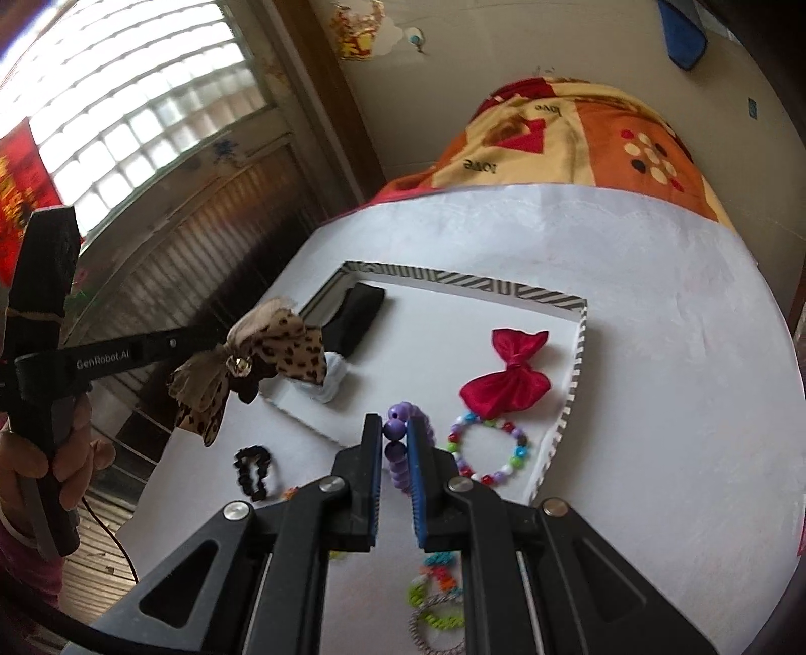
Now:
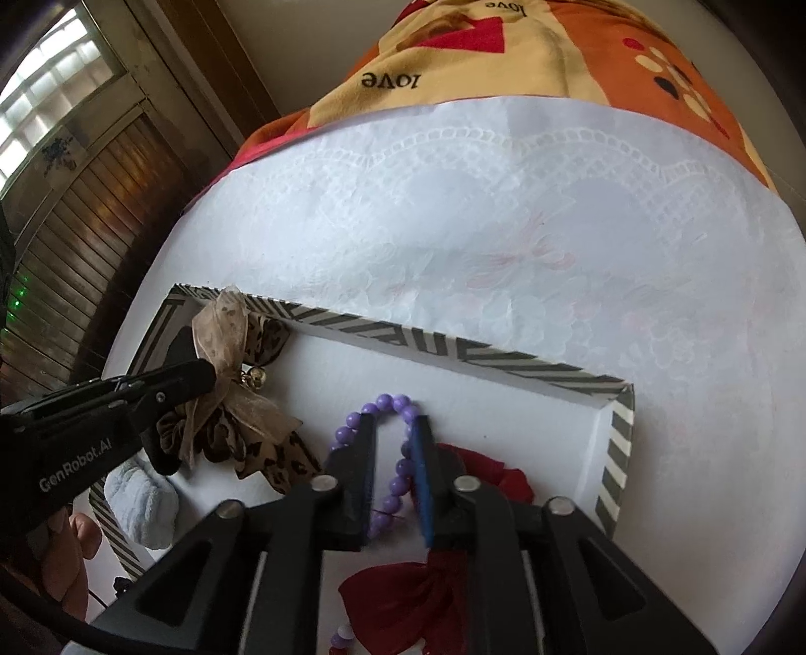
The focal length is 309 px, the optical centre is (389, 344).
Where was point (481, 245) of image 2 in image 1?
[525, 256]
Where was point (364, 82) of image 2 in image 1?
[465, 165]
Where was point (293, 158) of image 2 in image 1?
[424, 203]
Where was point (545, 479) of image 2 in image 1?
[555, 346]
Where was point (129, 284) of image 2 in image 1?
[262, 267]
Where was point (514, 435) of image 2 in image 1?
[539, 329]
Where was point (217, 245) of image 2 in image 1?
[370, 246]
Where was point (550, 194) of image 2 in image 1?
[558, 233]
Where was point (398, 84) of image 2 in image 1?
[484, 169]
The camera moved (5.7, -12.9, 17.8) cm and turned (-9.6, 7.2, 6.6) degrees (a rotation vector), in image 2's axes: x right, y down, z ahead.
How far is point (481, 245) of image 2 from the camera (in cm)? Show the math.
Same point in image 1: (525, 256)
Lens distortion: too large to triangulate
Estimated depth: about 16.6 cm
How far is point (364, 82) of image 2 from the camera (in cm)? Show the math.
Same point in image 1: (465, 165)
Lens distortion: too large to triangulate
Estimated depth: about 20.6 cm
